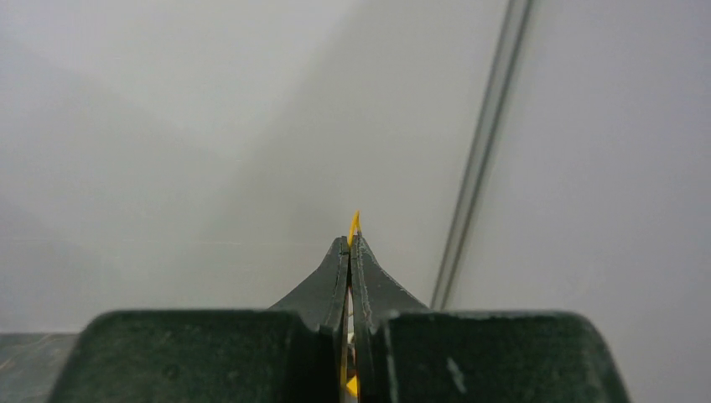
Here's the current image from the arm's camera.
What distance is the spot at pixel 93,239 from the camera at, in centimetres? 61.0 cm
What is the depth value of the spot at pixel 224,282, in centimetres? 67.3 cm
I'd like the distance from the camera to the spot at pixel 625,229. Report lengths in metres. 0.603 m
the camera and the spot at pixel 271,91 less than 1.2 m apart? yes
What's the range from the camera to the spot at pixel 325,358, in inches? 2.0 in
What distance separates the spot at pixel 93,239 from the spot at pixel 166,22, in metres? 0.392 m
